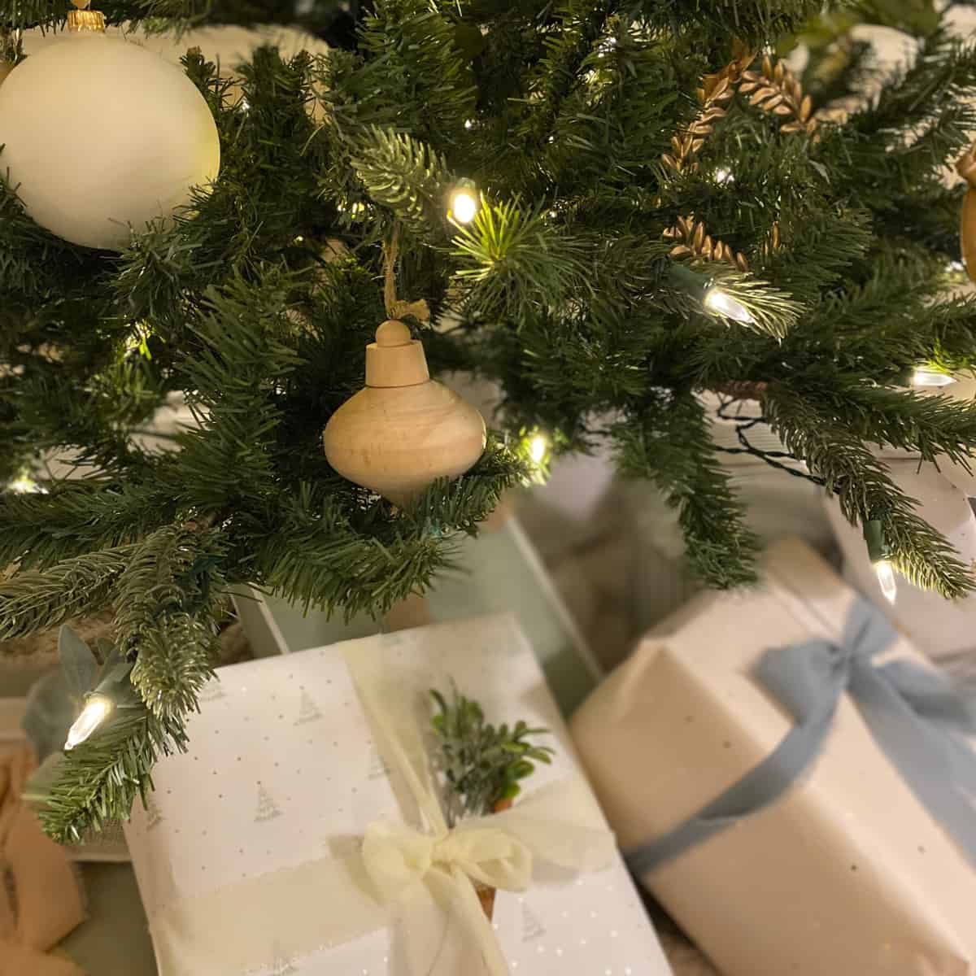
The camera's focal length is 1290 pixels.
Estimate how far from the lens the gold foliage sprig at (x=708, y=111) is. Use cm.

About 67.1 cm from the camera.

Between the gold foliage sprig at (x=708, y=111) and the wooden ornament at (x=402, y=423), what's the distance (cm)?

They're about 23.3 cm apart.

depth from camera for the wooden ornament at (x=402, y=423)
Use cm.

Close to 61.6 cm.

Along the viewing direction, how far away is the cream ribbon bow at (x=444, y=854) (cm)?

About 76.5 cm from the camera.

